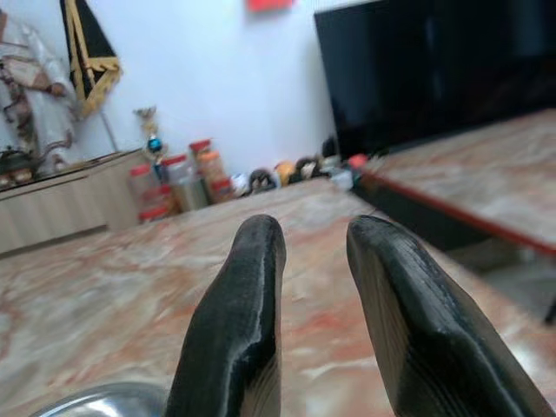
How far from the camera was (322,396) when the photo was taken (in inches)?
9.56

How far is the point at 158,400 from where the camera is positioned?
233 millimetres

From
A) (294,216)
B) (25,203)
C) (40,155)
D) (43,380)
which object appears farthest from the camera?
(40,155)

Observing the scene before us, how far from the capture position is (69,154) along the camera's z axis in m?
1.311

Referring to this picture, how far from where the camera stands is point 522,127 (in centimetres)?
88.4

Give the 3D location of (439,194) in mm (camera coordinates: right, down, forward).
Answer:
(271, -19, 589)

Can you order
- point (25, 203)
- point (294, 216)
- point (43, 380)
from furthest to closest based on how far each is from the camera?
point (25, 203) > point (294, 216) > point (43, 380)

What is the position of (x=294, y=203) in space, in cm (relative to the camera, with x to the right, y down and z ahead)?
(3.3, -0.3, 74.5)

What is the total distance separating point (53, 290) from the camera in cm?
58.1

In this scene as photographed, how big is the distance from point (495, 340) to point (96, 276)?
644mm

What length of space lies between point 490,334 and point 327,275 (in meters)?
0.348

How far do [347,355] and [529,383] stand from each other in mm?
231

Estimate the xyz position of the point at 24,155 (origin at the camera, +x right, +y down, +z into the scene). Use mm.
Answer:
(-804, -160, 1100)

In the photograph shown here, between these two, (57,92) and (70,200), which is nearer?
(70,200)

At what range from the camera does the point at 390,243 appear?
0.075 meters

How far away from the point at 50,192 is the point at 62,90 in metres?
0.509

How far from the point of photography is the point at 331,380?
25.4 centimetres

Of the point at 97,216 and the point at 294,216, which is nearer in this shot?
the point at 294,216

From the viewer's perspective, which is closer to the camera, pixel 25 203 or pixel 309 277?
pixel 309 277

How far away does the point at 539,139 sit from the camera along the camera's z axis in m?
0.787

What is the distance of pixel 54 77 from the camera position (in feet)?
4.167

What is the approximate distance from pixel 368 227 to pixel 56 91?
59.57 inches

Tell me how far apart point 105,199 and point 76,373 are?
83.1 centimetres
